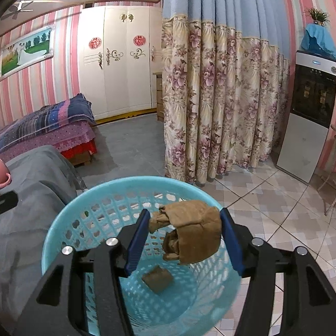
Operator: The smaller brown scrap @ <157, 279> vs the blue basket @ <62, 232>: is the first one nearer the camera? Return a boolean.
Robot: false
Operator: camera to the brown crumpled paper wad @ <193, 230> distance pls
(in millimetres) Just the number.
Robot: 96
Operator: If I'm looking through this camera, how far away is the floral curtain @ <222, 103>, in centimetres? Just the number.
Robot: 74
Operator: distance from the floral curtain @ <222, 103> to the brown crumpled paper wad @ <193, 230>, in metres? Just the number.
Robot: 0.79
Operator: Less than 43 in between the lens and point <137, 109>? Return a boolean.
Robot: false
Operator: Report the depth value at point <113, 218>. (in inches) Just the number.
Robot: 11
